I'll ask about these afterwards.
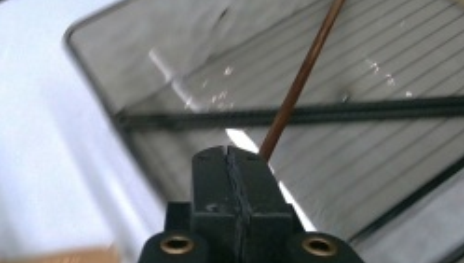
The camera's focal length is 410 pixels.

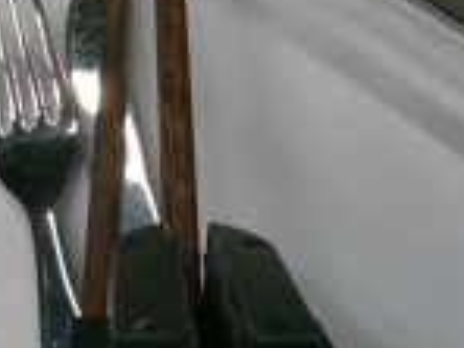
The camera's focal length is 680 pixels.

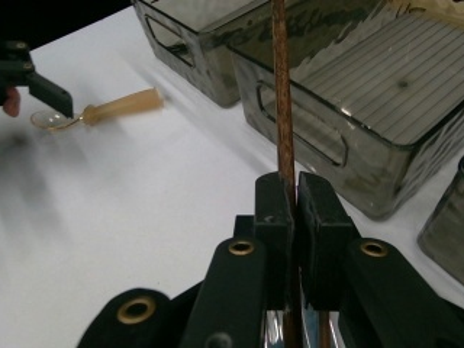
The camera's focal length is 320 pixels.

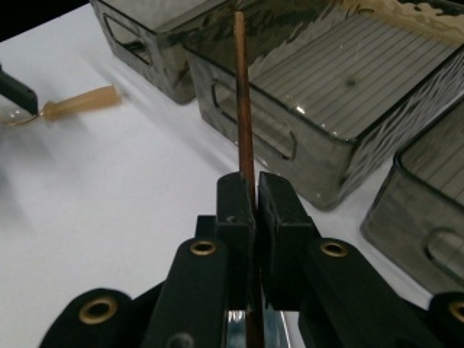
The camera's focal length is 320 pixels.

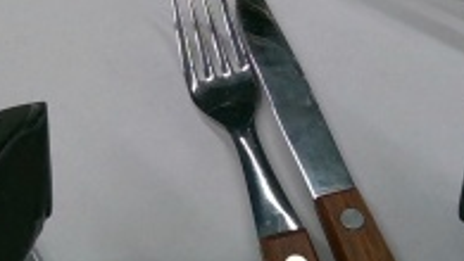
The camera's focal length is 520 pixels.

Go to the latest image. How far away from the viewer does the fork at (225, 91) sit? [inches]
7.0 inches
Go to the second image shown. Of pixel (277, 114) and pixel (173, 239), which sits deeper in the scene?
Pixel (277, 114)
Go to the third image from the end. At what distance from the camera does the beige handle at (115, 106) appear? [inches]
12.7 inches
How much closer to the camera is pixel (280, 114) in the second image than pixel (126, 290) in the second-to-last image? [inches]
1.3 inches
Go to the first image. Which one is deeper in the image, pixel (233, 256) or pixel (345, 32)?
Pixel (345, 32)
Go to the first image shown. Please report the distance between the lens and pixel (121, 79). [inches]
9.4 inches
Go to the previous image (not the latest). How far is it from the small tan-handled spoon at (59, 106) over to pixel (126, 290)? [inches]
8.4 inches
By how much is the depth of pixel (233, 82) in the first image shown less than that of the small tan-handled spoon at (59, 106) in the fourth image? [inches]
2.0 inches
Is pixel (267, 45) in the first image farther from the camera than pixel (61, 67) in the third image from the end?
No
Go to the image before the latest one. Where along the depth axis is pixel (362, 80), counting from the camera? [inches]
12.0 inches
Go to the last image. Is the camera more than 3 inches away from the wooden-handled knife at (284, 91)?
Yes
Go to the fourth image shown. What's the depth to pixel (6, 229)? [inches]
9.8 inches
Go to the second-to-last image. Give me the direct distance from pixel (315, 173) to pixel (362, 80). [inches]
6.1 inches
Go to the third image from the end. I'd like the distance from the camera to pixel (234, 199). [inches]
9.4 inches
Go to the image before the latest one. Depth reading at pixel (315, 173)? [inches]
8.0 inches
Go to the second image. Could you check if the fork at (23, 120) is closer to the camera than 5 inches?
No
